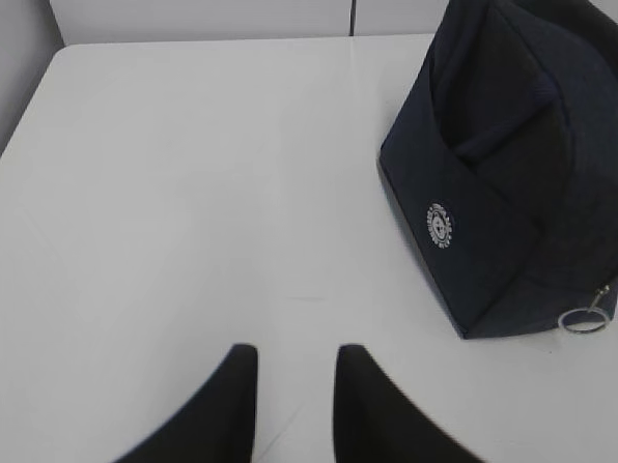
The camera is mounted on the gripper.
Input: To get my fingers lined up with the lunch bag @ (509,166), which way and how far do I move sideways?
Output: From here, 13.1 centimeters to the right.
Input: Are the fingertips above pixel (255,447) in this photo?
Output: Yes.
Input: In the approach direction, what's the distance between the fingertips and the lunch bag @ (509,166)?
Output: Close to 20.6 centimeters.
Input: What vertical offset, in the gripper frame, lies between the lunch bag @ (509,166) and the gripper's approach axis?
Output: Just 0.1 centimeters up.
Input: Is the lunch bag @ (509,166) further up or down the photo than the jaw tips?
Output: The lunch bag @ (509,166) is further up in the photo.
